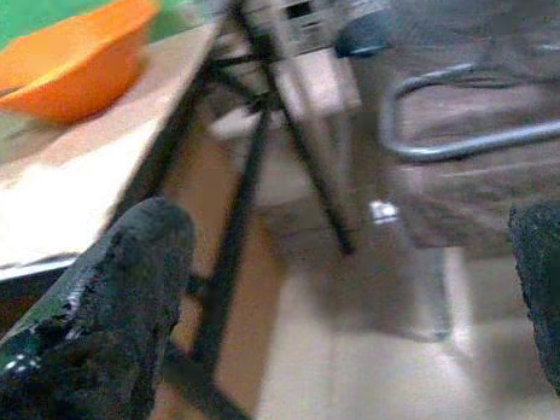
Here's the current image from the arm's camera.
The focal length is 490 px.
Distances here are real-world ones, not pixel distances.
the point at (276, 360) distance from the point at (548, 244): 981 mm
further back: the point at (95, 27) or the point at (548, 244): The point at (95, 27)
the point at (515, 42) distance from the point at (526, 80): 60 mm
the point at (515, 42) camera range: 648 mm
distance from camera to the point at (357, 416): 863 mm
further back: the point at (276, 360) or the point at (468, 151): The point at (276, 360)
